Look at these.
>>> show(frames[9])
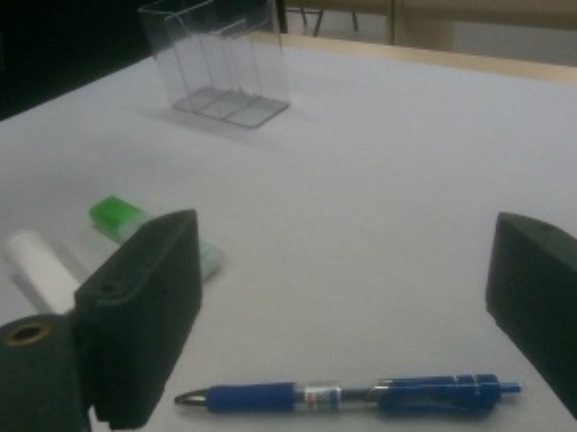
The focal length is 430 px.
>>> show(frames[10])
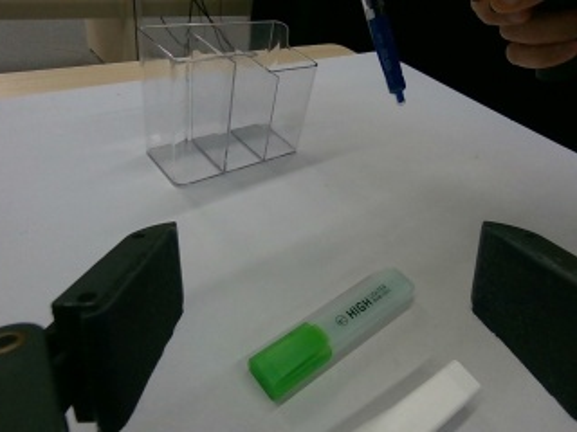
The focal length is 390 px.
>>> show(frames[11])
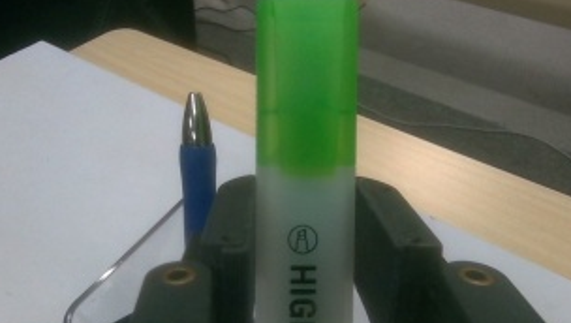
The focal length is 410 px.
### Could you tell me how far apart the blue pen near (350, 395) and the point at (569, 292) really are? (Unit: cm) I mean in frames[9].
approximately 13.2 cm

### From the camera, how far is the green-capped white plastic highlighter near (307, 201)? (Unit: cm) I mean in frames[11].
approximately 7.8 cm

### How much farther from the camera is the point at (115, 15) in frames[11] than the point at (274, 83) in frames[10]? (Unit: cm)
87.2 cm

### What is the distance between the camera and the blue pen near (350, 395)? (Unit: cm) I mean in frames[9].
approximately 18.3 cm

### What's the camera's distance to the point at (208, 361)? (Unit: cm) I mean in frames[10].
approximately 20.9 cm

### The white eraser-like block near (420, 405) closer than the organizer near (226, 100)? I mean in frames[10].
yep

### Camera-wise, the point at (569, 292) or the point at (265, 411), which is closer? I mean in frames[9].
the point at (569, 292)

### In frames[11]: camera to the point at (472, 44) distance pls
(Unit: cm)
approximately 191.7 cm

